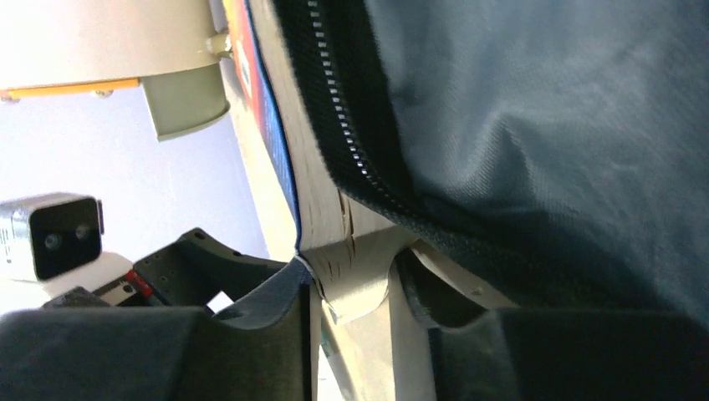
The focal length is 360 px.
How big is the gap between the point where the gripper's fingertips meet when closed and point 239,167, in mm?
569

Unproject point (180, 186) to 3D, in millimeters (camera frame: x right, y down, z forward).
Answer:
(-314, -34, 627)

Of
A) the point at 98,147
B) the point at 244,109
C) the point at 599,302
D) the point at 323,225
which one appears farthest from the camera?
the point at 98,147

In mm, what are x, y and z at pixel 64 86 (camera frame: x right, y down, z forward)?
(-218, -88, 263)

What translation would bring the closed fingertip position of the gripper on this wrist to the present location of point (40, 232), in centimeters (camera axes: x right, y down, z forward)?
(-16.9, -0.1, 4.1)

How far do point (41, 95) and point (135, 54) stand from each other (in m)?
0.071

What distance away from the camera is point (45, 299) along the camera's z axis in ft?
0.638

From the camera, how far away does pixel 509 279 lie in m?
0.092

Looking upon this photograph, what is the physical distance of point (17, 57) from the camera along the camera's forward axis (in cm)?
24.4

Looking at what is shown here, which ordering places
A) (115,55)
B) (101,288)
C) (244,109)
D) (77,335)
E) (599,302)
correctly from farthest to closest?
(244,109) → (115,55) → (101,288) → (599,302) → (77,335)

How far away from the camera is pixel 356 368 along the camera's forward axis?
0.296 meters

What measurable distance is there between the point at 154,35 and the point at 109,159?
39.0cm

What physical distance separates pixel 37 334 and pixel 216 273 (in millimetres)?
239

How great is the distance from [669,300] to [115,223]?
2.283 feet

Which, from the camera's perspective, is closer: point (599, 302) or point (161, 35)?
point (599, 302)

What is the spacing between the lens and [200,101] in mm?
335

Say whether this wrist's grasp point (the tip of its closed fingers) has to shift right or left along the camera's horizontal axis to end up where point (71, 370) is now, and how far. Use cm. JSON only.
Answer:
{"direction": "left", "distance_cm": 2.3}

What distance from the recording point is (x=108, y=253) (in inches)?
9.28

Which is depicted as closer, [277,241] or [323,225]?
[323,225]

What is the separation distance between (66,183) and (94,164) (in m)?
0.047

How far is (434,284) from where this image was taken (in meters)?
0.094

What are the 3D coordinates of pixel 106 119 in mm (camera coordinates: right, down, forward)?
(-411, -140, 579)

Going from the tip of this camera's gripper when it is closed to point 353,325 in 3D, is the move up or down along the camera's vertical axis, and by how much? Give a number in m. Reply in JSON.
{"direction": "down", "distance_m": 0.074}

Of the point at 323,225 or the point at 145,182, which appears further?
the point at 145,182

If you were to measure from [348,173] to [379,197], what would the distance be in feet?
0.036

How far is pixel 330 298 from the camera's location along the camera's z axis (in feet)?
0.415

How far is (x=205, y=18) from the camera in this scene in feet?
1.070
